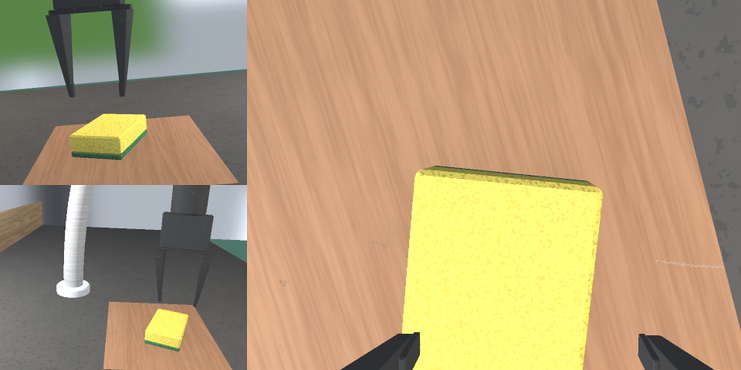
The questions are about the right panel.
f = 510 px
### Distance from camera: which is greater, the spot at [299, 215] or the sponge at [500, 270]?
The spot at [299, 215].

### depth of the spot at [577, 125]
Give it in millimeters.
207 mm.

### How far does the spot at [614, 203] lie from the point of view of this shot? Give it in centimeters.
20.9 cm.

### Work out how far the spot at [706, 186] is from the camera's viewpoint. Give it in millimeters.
207 mm.

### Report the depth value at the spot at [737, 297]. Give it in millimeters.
210 mm.

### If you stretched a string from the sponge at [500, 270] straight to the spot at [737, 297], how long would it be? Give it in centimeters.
10.4 cm.

